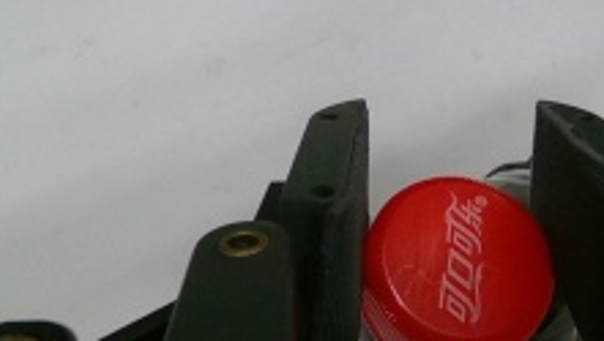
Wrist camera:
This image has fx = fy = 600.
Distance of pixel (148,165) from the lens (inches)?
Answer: 11.1 inches.
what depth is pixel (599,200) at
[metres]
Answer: Close to 0.078 metres.
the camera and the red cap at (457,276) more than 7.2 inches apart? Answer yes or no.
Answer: No.
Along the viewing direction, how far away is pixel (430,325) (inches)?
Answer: Around 3.3 inches.
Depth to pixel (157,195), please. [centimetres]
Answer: It's 27.9 centimetres away.
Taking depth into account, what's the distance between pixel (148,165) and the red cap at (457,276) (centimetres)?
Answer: That's roughly 21.6 centimetres.
